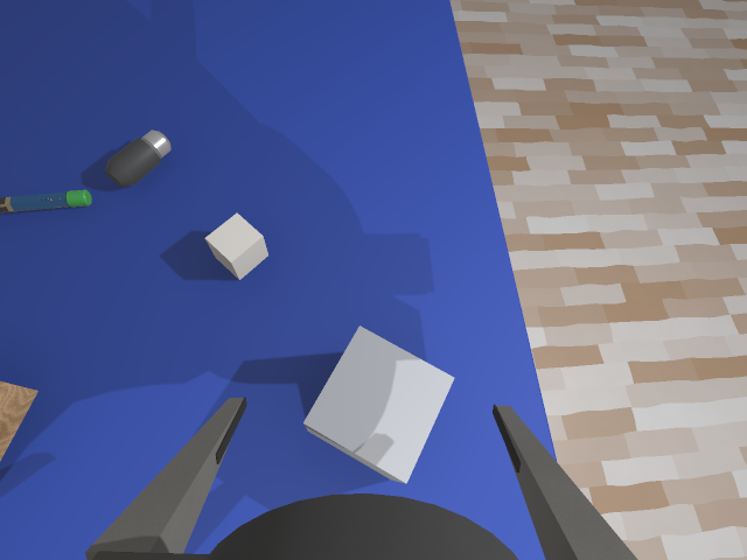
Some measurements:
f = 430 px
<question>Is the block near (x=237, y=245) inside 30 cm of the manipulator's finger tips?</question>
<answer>Yes.</answer>
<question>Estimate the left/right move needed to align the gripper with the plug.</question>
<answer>Left 15.9 cm.</answer>
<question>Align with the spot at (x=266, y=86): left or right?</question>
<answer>Left.</answer>
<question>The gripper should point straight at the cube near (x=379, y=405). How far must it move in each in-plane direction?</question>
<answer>Right 0.4 cm, then down 1.9 cm.</answer>
